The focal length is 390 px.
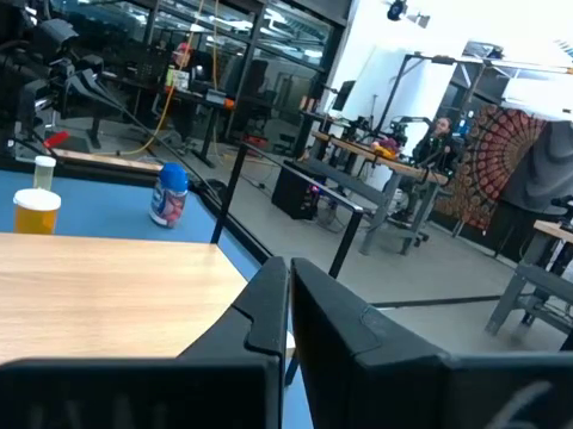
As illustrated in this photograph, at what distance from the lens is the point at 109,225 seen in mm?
465

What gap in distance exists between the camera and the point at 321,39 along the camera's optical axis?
11.509ft

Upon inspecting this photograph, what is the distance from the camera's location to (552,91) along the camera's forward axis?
3.462 metres

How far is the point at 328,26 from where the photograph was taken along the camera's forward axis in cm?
345.2

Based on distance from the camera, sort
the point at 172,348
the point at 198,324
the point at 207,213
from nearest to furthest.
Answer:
the point at 172,348 < the point at 198,324 < the point at 207,213

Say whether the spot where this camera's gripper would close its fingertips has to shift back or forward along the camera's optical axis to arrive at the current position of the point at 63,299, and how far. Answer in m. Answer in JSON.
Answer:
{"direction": "forward", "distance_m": 0.156}

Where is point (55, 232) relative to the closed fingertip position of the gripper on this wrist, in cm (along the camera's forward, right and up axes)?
(30.1, -25.9, -0.3)

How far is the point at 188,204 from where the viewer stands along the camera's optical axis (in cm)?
61.4

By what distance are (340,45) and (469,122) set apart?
4.261ft

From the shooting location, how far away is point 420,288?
2606mm

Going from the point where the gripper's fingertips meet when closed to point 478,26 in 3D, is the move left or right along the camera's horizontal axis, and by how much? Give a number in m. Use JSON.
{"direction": "right", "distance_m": 1.650}

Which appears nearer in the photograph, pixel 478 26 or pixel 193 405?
pixel 193 405

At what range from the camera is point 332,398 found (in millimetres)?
72

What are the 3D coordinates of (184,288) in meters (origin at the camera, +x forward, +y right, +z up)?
(0.331, -0.089, -0.065)

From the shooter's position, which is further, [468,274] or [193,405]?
[468,274]

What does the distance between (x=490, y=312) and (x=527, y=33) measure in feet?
7.859

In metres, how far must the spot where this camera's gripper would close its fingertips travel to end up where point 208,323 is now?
0.217

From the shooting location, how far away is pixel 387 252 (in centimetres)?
305.2

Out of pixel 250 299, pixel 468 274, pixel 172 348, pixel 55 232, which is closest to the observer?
pixel 250 299

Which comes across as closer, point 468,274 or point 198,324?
point 198,324

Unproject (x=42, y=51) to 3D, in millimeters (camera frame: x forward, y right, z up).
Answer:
(474, -316, 211)

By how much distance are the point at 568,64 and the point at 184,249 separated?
13.746 feet

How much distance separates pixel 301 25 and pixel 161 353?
365.7 cm

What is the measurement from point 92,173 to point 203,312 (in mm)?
379

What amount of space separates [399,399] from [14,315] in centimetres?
27.0

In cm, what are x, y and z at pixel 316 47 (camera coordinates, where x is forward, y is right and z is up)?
(351.6, 27.1, 152.4)

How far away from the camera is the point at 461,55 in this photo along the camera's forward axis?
11.637 feet
